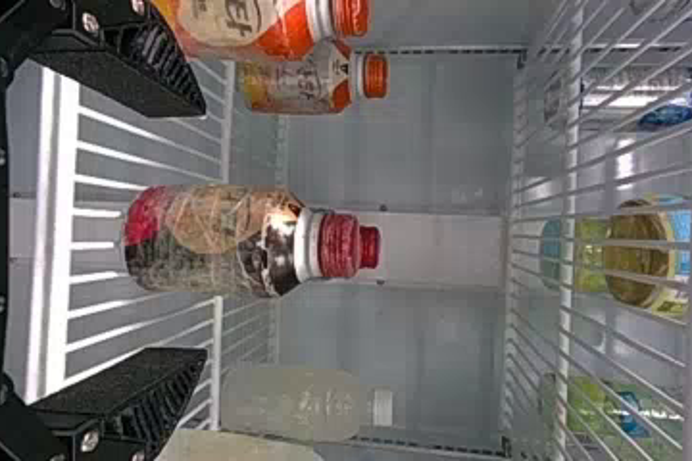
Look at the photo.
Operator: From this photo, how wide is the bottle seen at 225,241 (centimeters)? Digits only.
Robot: 5.9
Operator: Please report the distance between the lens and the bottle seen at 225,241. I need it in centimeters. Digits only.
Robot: 22.2
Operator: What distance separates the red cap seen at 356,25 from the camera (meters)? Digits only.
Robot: 0.238
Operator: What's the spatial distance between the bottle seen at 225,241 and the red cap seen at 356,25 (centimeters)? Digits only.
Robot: 14.2
